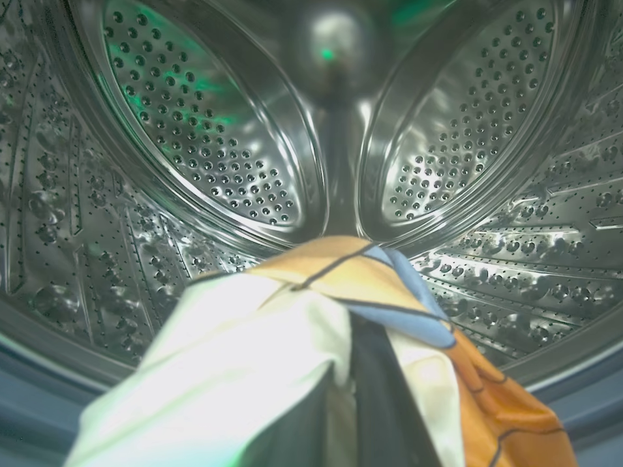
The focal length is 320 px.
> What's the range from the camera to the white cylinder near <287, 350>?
The camera can't see the white cylinder from here.
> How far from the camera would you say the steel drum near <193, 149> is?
roughly 38.6 cm
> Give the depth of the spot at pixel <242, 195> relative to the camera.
roughly 42.1 cm
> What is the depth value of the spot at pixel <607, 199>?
roughly 25.2 cm
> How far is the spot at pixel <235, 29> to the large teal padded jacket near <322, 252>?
I don't see any large teal padded jacket in this image.
